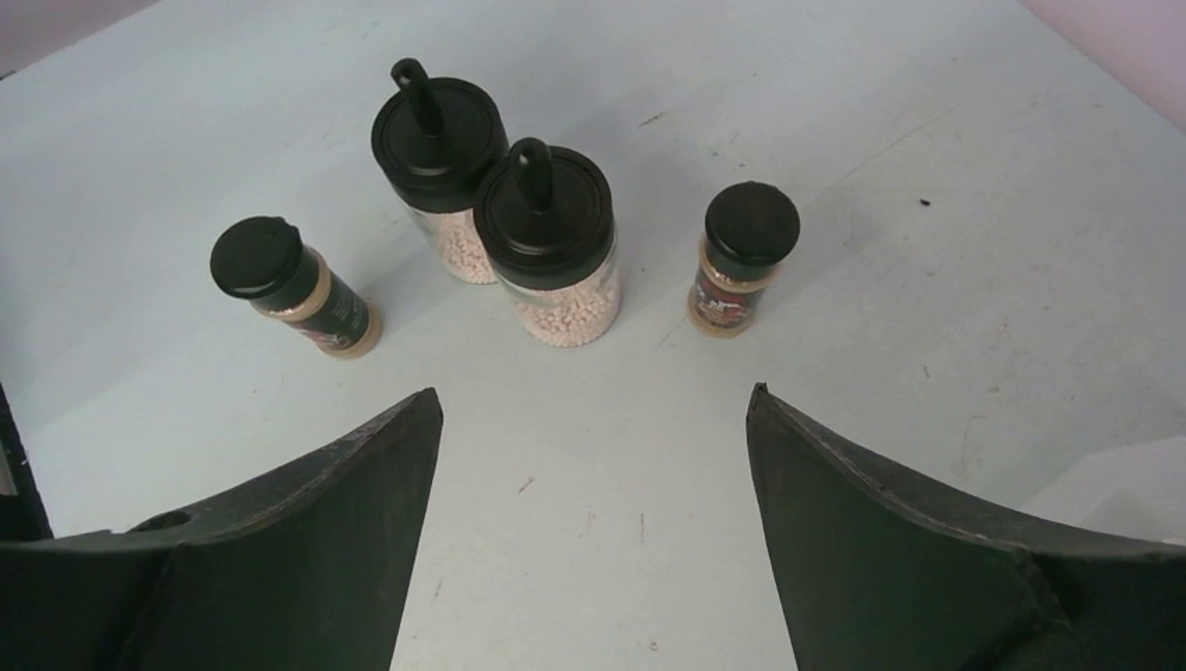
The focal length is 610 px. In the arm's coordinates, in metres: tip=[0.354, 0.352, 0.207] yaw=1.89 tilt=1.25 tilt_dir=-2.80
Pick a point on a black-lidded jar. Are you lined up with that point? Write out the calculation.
Black-lidded jar: at (751, 220)
Spot straight below the gripper: (614, 491)
Error right in the picture ≈ 0.064 m
Error up in the picture ≈ 0.102 m
Picture right, in the arm's axes = (cos(yaw), sin(yaw)) = (cos(1.89), sin(1.89)) = (-0.314, 0.949)
Picture up, in the arm's axes = (-sin(yaw), cos(yaw)) = (-0.949, -0.314)
Move = error right × picture right + error up × picture up = 0.064 × (-0.314, 0.949) + 0.102 × (-0.949, -0.314) = (-0.117, 0.029) m
New position = tip + move = (0.354, 0.352) + (-0.117, 0.029) = (0.237, 0.381) m
Length of the move = √((-0.117)² + 0.029²) = 0.121 m
Lined up (within 0.02 m)? 0.121 ≥ 0.02, so no
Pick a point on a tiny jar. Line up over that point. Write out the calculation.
Tiny jar: at (269, 271)
Spot straight below the gripper: (614, 491)
Error right in the picture ≈ -0.148 m
Error up in the picture ≈ 0.082 m
Picture right, in the arm's axes = (cos(yaw), sin(yaw)) = (cos(1.89), sin(1.89)) = (-0.314, 0.949)
Picture up, in the arm's axes = (-sin(yaw), cos(yaw)) = (-0.949, -0.314)
Move = error right × picture right + error up × picture up = -0.148 × (-0.314, 0.949) + 0.082 × (-0.949, -0.314) = (-0.031, -0.166) m
New position = tip + move = (0.354, 0.352) + (-0.031, -0.166) = (0.323, 0.186) m
Length of the move = √((-0.031)² + (-0.166)²) = 0.169 m
Lined up already (within 0.02 m)? 0.169 ≥ 0.02, so no
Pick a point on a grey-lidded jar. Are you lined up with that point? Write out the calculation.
Grey-lidded jar: at (546, 203)
Spot straight below the gripper: (614, 491)
Error right in the picture ≈ -0.024 m
Error up in the picture ≈ 0.105 m
Picture right, in the arm's axes = (cos(yaw), sin(yaw)) = (cos(1.89), sin(1.89)) = (-0.314, 0.949)
Picture up, in the arm's axes = (-sin(yaw), cos(yaw)) = (-0.949, -0.314)
Move = error right × picture right + error up × picture up = -0.024 × (-0.314, 0.949) + 0.105 × (-0.949, -0.314) = (-0.092, -0.056) m
New position = tip + move = (0.354, 0.352) + (-0.092, -0.056) = (0.262, 0.296) m
Length of the move = √((-0.092)² + (-0.056)²) = 0.108 m
Lined up (within 0.02 m)? 0.108 ≥ 0.02, so no
